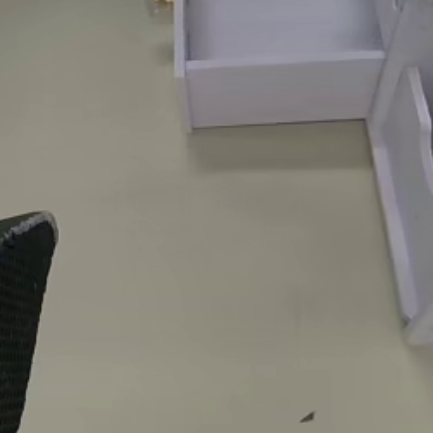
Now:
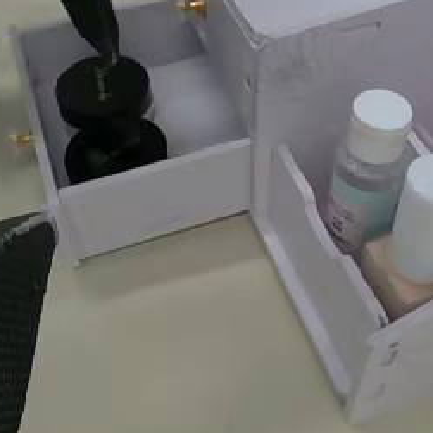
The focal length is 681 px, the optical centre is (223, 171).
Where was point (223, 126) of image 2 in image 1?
[360, 31]
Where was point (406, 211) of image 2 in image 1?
out of view
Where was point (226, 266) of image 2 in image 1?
[330, 168]
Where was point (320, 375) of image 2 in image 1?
[391, 293]
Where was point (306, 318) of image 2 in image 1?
[392, 238]
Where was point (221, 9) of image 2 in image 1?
out of view
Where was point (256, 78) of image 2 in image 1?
out of view
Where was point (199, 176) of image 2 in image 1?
[325, 78]
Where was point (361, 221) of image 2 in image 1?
out of view
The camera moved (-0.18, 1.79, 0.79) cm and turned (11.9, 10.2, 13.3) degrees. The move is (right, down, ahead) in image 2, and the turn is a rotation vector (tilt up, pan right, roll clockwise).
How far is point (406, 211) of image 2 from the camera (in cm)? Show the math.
Same point in image 1: out of view, so can't triangulate
Estimated depth ~ 23.8 cm
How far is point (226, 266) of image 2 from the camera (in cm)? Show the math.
Same point in image 1: (330, 168)
Lens distortion: small
Without the rotation = (330, 168) rotated by (-11.9, -10.2, -13.3) degrees = (222, 299)
Disparity in y = 299 - 266 = 33 px
Pixels from centre = 299 - 171 = 128 px
Depth = (focal length * move down - pixels from centre * move ahead) / disparity = (681 * 1.79 - 128 * 0.79) / 33 = (1218.99 - 101.12) / 33 = 1117.87 / 33 = 33.9 cm
